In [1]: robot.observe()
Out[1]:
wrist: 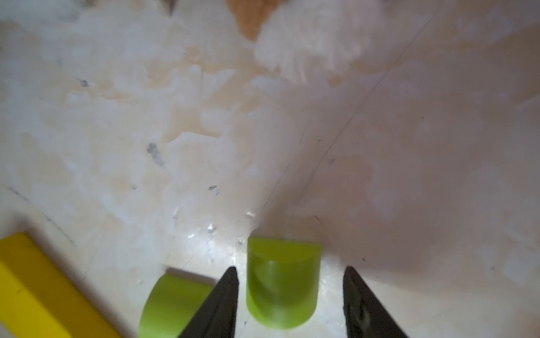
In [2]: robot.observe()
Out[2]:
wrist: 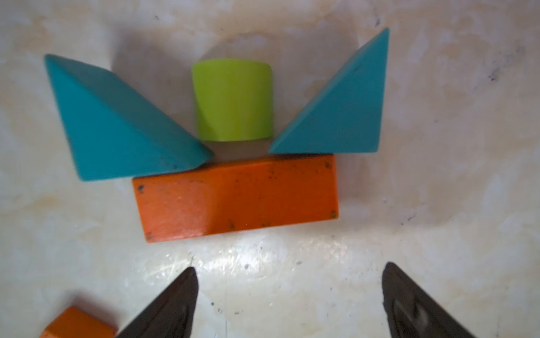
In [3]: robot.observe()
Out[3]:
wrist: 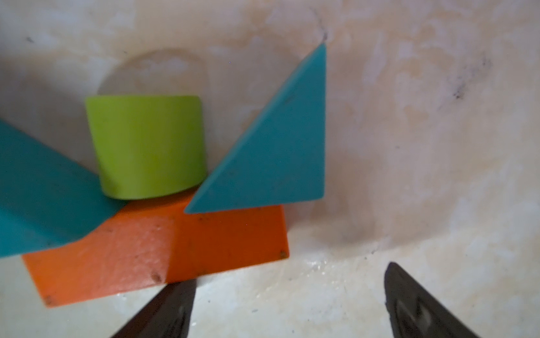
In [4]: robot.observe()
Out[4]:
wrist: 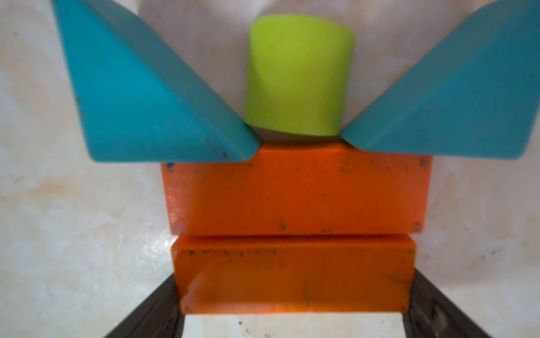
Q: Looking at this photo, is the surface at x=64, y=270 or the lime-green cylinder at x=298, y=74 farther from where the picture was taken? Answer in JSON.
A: {"estimate": "surface at x=64, y=270"}
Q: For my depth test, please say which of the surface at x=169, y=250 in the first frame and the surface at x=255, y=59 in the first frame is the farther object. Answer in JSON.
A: {"estimate": "surface at x=169, y=250 in the first frame"}
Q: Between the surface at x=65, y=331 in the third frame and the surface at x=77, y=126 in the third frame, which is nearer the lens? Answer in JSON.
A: {"estimate": "surface at x=77, y=126 in the third frame"}
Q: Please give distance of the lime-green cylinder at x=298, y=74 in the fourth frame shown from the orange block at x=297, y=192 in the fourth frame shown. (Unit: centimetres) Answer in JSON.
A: {"estimate_cm": 3.4}
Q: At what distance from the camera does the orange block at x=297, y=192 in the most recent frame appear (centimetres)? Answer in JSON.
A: {"estimate_cm": 7.1}
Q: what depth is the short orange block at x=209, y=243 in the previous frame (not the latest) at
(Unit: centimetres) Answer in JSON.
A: {"estimate_cm": 8.3}
